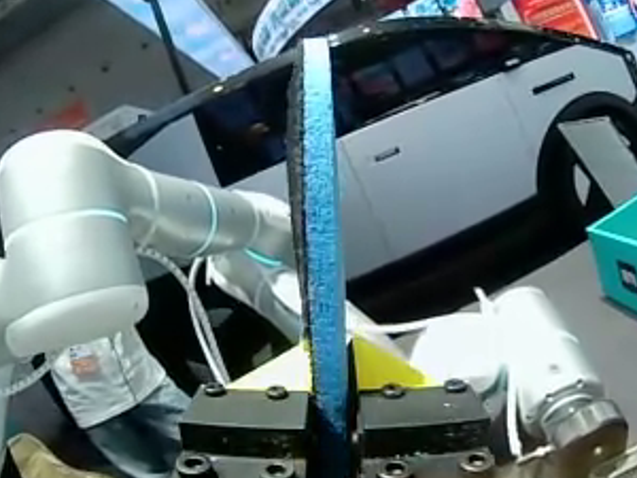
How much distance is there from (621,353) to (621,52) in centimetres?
288.5

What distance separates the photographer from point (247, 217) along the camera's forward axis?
0.634 meters

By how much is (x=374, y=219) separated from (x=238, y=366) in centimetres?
129.4

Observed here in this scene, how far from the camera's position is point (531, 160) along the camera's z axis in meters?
2.542

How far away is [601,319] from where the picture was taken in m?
0.640

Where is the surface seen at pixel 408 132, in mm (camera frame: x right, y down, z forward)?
(528, -617, 2549)

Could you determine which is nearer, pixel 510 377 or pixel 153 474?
pixel 510 377

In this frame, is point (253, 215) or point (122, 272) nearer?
point (122, 272)

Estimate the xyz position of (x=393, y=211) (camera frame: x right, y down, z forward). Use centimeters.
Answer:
(44.5, -16.1, 264.1)

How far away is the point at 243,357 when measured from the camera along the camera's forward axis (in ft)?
9.359

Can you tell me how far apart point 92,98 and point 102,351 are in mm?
5981

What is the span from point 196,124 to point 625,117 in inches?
111.92

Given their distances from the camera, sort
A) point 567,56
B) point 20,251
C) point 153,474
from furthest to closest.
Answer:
point 567,56
point 153,474
point 20,251

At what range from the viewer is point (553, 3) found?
18.206 ft

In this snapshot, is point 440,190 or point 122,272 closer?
point 122,272

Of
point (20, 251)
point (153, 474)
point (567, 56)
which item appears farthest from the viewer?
point (567, 56)

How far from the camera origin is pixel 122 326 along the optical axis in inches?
14.42

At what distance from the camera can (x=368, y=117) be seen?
8.683 ft

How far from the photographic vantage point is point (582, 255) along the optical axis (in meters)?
0.885

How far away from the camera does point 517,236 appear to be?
265.6 cm

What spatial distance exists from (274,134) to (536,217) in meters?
1.735

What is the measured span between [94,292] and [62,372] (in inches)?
51.08

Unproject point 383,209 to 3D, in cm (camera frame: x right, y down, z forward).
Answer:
(38.1, -17.4, 264.0)
